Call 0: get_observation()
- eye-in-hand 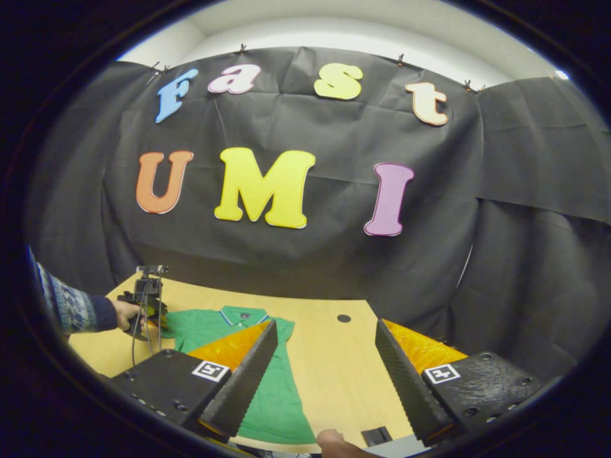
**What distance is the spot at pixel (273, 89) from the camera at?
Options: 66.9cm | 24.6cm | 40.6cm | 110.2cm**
66.9cm

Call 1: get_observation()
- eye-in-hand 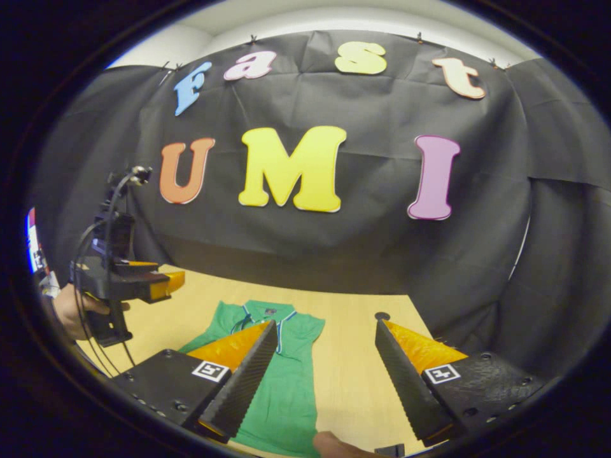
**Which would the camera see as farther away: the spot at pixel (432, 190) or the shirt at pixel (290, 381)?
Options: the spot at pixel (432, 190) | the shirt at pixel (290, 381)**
the spot at pixel (432, 190)

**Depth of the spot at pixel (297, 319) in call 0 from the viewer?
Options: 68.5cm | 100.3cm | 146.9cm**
68.5cm

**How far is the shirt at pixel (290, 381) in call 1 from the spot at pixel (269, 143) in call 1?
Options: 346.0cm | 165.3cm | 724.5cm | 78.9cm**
78.9cm

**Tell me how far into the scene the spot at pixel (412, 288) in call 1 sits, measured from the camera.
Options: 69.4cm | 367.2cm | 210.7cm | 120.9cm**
69.4cm

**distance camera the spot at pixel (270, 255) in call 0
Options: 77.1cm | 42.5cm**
77.1cm

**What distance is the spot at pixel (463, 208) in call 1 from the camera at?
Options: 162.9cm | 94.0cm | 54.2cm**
54.2cm

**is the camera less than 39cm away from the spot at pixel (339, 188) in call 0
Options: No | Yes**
No

